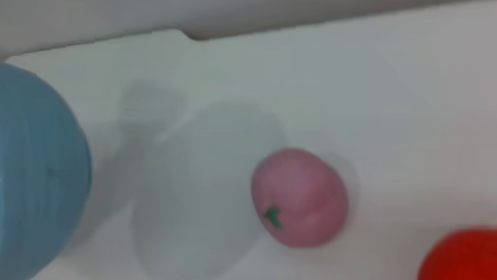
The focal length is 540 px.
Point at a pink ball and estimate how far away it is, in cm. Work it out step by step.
Location: (299, 198)
Opposite edges: (271, 155), (328, 240)
Apparent size = sqrt((328 - 271)^2 + (240 - 155)^2) = 102 px
Real size: about 6.2 cm
Distance from the camera = focal length * real size / apparent size = 540 * 6.2 / 102 = 32.8 cm
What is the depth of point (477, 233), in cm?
24.8
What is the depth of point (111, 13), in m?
0.603
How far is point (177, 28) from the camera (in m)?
0.593
